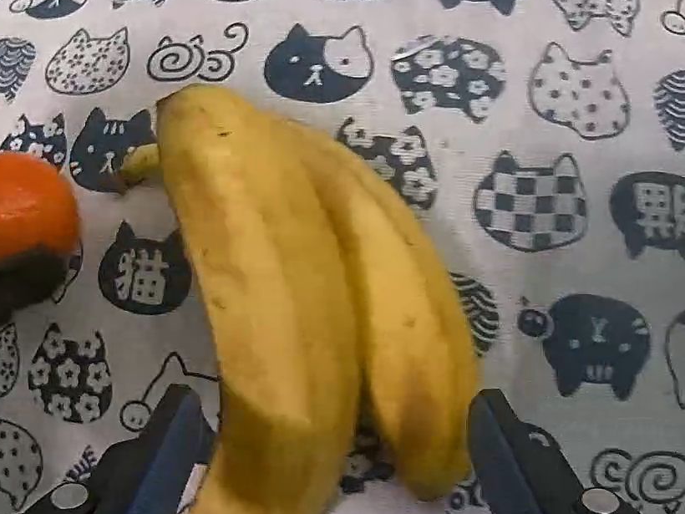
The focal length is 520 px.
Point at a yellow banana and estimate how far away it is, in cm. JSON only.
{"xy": [418, 359], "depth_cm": 12.8}
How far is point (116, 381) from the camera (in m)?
0.174
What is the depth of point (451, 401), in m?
0.127
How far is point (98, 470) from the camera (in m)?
0.084
